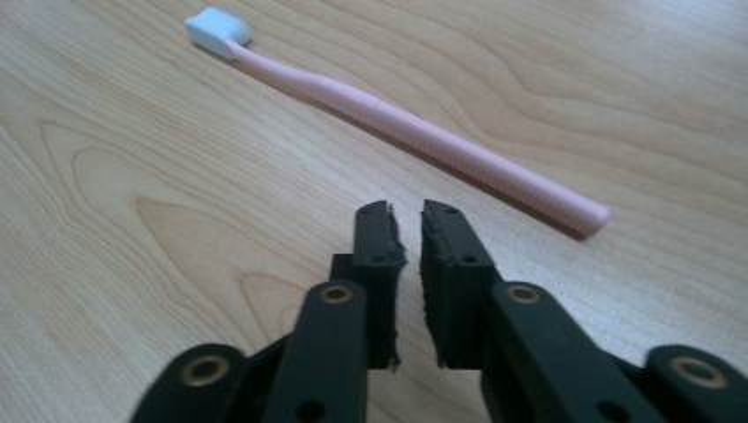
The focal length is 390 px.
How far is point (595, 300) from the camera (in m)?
0.120
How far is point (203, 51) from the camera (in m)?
0.177
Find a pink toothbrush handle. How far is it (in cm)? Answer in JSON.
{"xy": [583, 215], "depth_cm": 12.1}
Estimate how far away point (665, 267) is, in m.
0.121
